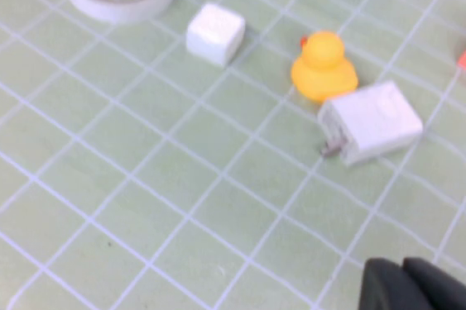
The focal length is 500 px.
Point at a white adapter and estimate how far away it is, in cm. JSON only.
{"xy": [369, 122], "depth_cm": 35.5}
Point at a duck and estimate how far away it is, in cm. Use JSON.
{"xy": [323, 74], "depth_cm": 37.9}
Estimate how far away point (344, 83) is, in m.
0.382
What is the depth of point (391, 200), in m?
0.359
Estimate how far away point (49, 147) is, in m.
0.356
